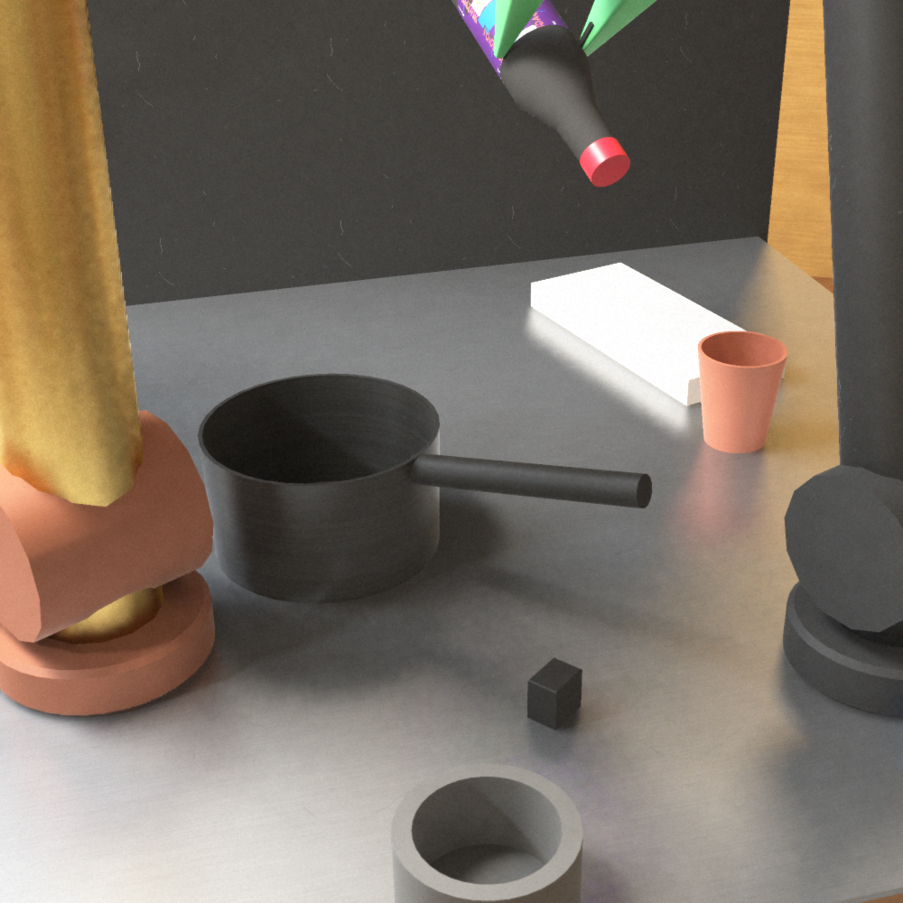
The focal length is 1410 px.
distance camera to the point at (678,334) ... 129 cm
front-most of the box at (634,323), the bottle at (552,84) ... the bottle
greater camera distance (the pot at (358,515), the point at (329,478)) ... the point at (329,478)
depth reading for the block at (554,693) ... 83 cm
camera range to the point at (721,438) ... 114 cm
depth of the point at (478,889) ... 67 cm
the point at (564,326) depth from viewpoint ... 137 cm
